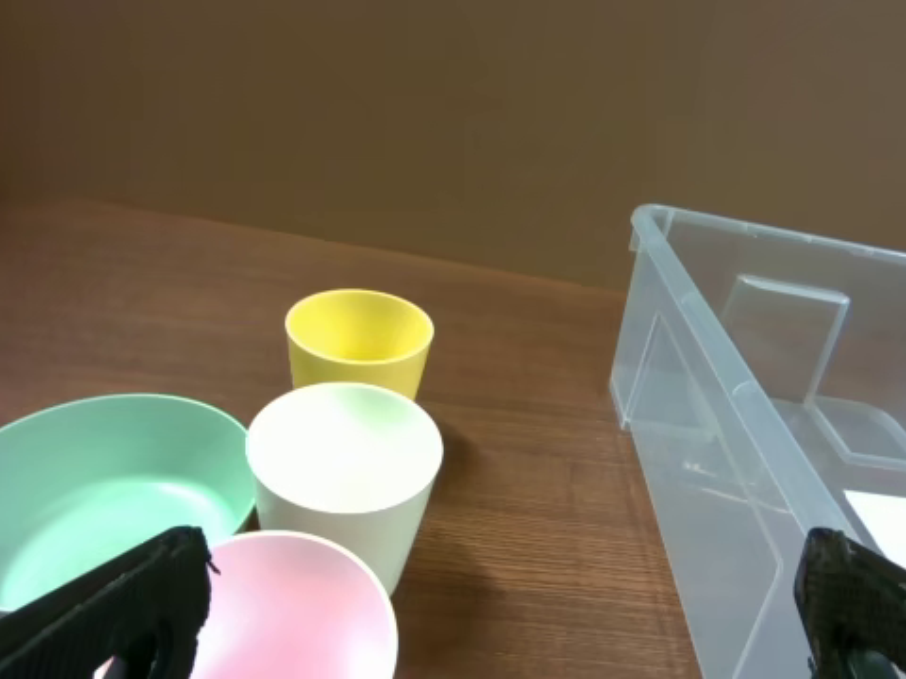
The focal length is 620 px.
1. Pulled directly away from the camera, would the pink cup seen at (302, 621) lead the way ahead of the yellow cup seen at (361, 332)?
no
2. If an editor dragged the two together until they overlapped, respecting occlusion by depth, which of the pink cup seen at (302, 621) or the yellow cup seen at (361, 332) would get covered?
the yellow cup
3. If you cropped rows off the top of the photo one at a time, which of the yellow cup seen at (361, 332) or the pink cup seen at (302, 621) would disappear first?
the yellow cup
